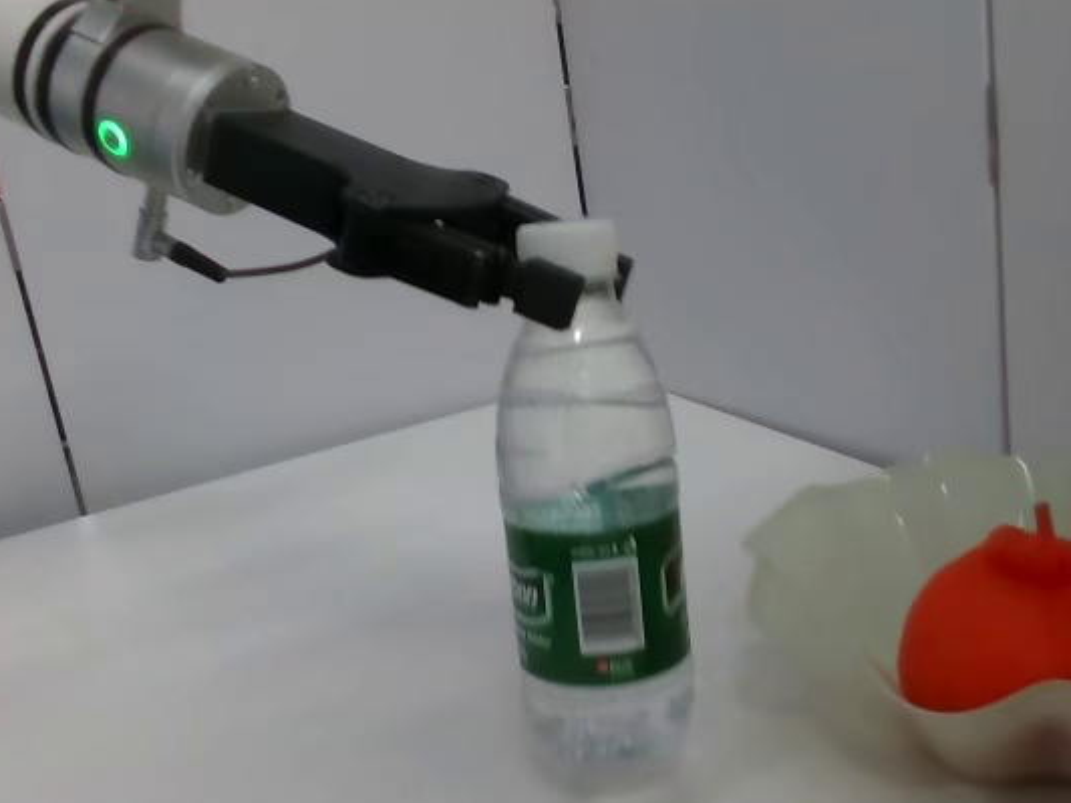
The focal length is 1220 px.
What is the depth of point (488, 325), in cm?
94.5
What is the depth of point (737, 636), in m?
0.54
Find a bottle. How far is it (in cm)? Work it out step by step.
Location: (586, 425)
Endpoints: (569, 223), (612, 787)
Size in the image = √((612 − 569)² + (787 − 223)²) = 566 px
Physical size ≈ 20.7 cm
Depth = focal length × physical size / size in the image = 1220 × 20.7 / 566 = 44.6 cm
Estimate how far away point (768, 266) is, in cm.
76.2
